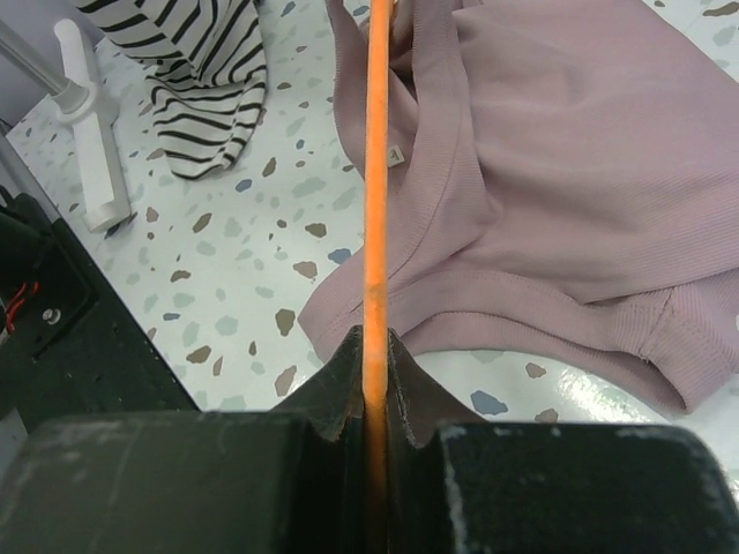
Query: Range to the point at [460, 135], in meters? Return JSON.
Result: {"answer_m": 0.249}
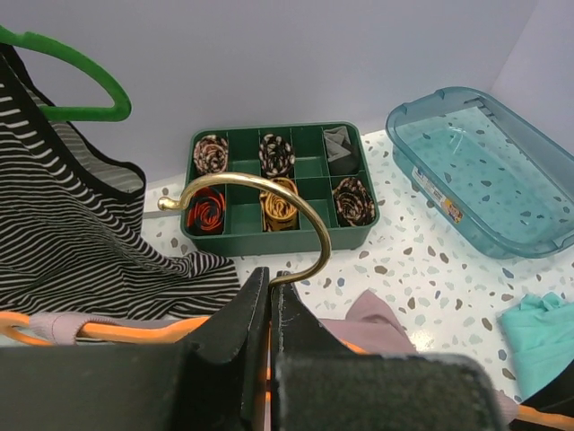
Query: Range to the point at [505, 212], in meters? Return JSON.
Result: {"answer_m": 0.641}
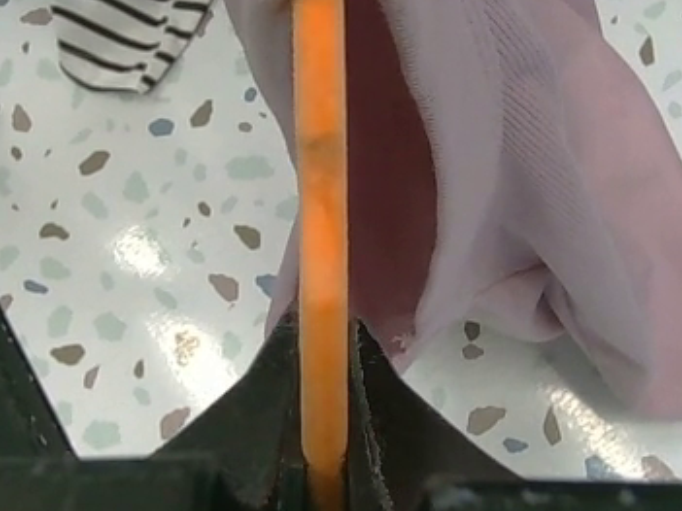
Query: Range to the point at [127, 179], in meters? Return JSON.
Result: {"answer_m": 0.447}
